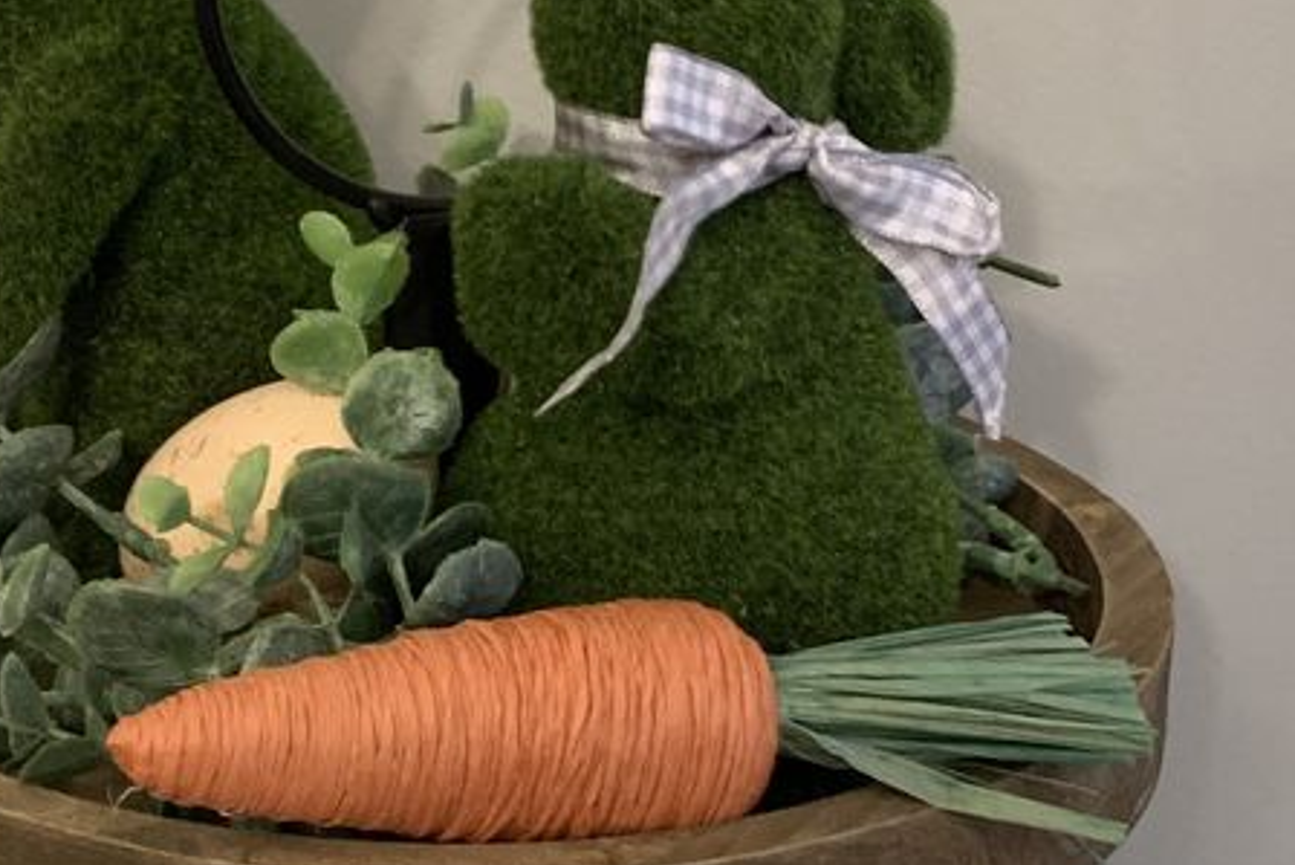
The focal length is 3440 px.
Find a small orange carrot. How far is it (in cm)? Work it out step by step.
Pixel: (631, 730)
Edge pixels: (108, 747), (1137, 698)
Size in pixels = sqrt((1137 - 108)^2 + (747 - 698)^2) = 1030 px
True size ≈ 18.9 cm
Distance = focal length * true size / size in pixels = 3440 * 18.9 / 1030 = 63.1 cm
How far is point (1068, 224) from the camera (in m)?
0.906
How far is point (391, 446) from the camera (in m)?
0.673
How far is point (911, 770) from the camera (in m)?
0.642
